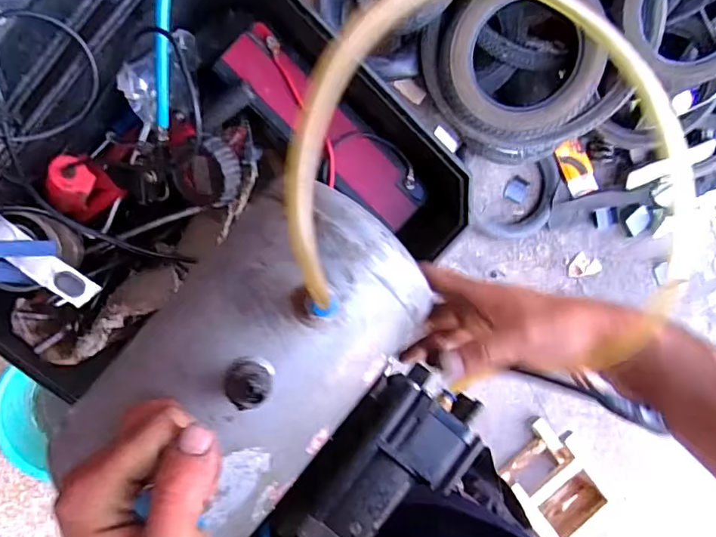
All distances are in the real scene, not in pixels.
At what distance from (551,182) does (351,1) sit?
78.7cm

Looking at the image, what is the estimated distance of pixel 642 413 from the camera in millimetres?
340

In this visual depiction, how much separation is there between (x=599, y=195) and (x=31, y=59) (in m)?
1.548

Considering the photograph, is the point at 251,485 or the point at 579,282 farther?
the point at 579,282

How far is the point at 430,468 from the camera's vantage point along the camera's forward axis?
0.384 meters

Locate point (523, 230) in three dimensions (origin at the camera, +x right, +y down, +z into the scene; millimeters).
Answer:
(501, -111, 1619)

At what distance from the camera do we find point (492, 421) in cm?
159.6

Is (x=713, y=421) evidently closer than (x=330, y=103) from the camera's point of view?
No

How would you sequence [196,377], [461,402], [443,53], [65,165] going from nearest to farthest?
[196,377], [461,402], [65,165], [443,53]

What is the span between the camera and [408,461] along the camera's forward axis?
381mm

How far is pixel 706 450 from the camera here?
1.171 ft

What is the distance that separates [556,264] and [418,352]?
4.256 feet

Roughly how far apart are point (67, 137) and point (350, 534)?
490 mm

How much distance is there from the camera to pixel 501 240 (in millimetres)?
1604

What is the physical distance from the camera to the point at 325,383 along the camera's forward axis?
0.331 m

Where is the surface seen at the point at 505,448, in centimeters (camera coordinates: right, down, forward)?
(45.9, 56.6, 160.5)

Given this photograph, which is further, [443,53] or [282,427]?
[443,53]

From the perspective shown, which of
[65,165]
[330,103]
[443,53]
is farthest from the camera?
[443,53]

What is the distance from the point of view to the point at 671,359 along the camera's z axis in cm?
35.4

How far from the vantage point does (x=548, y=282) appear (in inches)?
64.50

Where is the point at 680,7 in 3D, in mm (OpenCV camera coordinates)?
(810, -654, 1403)

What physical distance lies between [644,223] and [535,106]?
57.3cm

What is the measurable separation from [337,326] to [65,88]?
1.177ft
